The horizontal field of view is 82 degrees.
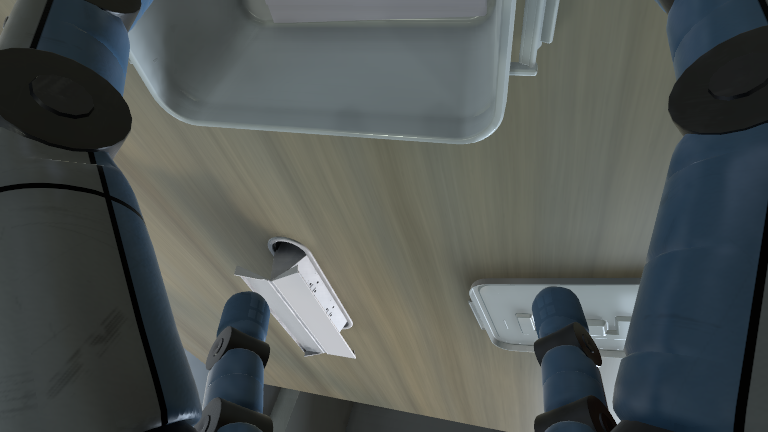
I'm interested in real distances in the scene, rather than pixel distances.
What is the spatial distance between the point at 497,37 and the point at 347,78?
123mm

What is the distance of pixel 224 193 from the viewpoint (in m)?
0.608

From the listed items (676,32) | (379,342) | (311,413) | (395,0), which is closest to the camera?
(676,32)

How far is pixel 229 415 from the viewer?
0.408ft

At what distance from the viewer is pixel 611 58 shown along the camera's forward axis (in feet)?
1.100

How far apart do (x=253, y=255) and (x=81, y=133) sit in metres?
0.692

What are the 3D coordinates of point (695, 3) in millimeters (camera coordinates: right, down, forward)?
(49, -34, 70)

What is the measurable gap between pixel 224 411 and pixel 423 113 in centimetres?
22.1

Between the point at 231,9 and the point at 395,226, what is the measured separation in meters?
0.305

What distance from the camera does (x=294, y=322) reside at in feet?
2.404

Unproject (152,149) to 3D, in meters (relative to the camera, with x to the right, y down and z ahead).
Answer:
(-0.300, -0.086, 0.574)

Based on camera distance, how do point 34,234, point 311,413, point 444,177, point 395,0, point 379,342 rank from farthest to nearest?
point 311,413, point 379,342, point 444,177, point 395,0, point 34,234

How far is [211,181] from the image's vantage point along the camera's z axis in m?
0.594

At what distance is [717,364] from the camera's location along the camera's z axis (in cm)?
4.2

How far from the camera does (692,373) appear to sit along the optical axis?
4.3cm

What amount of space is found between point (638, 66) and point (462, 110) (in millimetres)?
155

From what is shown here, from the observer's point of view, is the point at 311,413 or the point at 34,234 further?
the point at 311,413

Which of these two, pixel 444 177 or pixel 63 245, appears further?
pixel 444 177

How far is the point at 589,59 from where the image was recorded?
1.116ft

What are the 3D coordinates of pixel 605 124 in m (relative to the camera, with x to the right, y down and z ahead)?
(0.190, -0.078, 0.379)

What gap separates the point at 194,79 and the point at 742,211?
1.184 feet

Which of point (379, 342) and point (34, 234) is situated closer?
point (34, 234)

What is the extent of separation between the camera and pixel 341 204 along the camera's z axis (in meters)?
0.559
